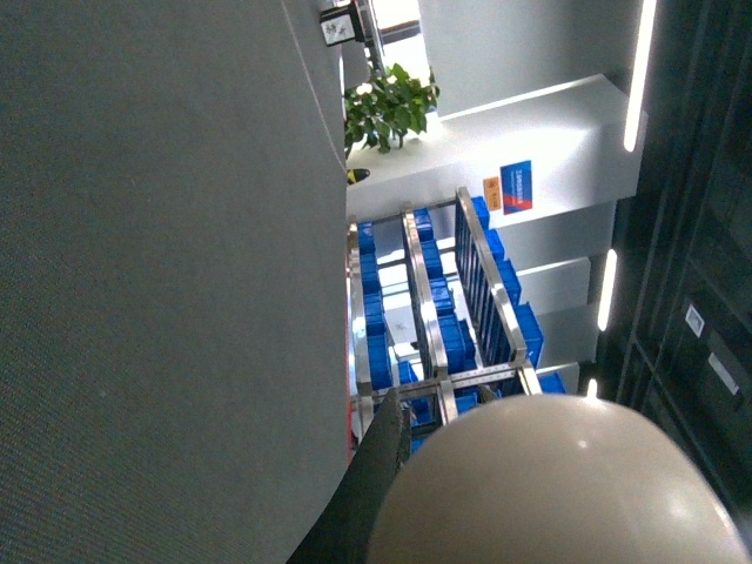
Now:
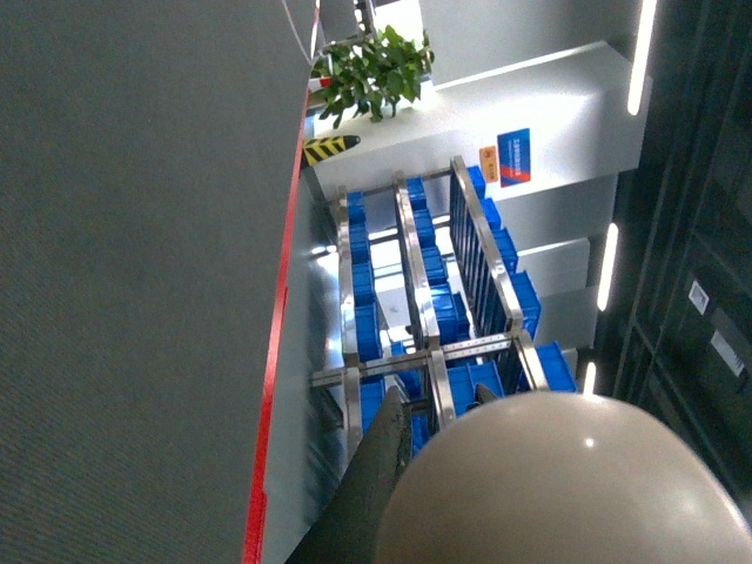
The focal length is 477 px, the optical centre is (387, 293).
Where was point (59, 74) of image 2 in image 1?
[264, 355]
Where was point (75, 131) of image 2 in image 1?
[272, 387]
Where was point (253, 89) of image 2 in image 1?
[322, 245]
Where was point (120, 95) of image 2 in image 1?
[280, 339]
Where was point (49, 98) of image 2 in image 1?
[264, 376]
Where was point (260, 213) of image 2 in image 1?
[335, 354]
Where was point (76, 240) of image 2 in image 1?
[282, 460]
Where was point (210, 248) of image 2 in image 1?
[320, 411]
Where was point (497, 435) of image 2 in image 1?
on the gripper
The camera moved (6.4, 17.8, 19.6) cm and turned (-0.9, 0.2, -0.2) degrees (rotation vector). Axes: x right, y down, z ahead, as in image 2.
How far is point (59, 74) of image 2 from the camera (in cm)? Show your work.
Match in image 1: (264, 355)
Lens distortion: small
Without the rotation = (264, 355) rotated by (0.9, -0.2, 0.2) degrees = (262, 347)
Parallax in y = 347 - 74 = 273 px
Pixels from centre = 347 - 293 = 54 px
Depth = (focal length · move down - pixels from centre · move ahead) / parallax = (477 · 17.8 - 54 · 19.6) / 273 = (8490.6 - 1058.4) / 273 = 7432.2 / 273 = 27.2 cm
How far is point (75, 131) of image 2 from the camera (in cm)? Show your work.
Match in image 1: (272, 387)
Lens distortion: small
Without the rotation = (272, 387) rotated by (0.9, -0.2, 0.2) degrees = (270, 379)
Parallax in y = 379 - 131 = 248 px
Pixels from centre = 379 - 293 = 86 px
Depth = (focal length · move down - pixels from centre · move ahead) / parallax = (477 · 17.8 - 86 · 19.6) / 248 = (8490.6 - 1685.6) / 248 = 6805 / 248 = 27.4 cm
